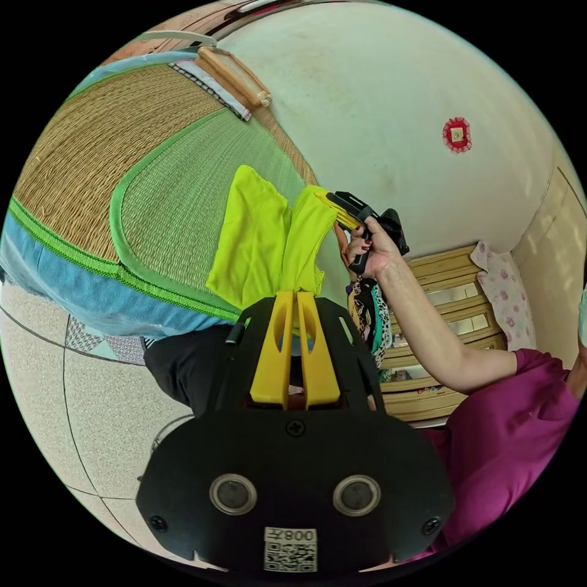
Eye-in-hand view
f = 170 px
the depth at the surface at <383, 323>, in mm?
1048
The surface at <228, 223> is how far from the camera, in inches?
10.8
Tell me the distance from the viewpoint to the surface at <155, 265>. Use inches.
6.4
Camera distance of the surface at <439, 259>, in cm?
166.6
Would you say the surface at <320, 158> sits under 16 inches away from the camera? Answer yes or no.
No
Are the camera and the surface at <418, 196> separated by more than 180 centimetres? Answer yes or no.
No
